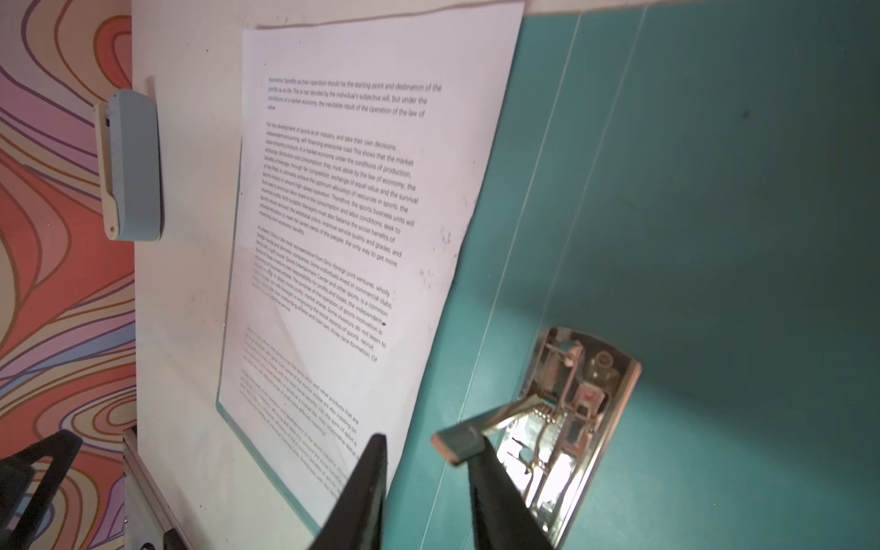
My fingers vs the clip lever located at <491, 424>: how far apart, left to right (mm)? Number only. Positive means right. +23
What is the up/down distance the TCP must travel in the tool frame to align with the clip lever located at <491, 424> (mm)? Number only. Count down as positive. -4
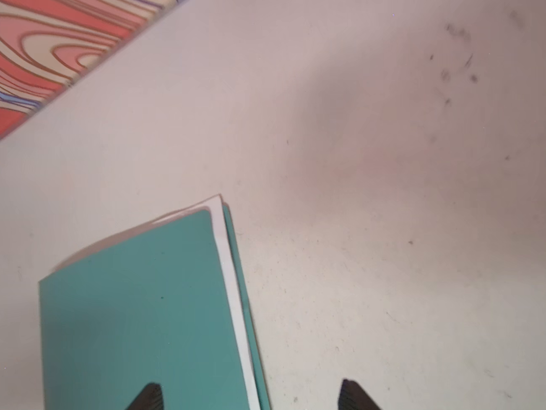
My fingers vs the files located at <238, 335>: how far apart, left to right (mm)? Number only. Count right as positive. -4
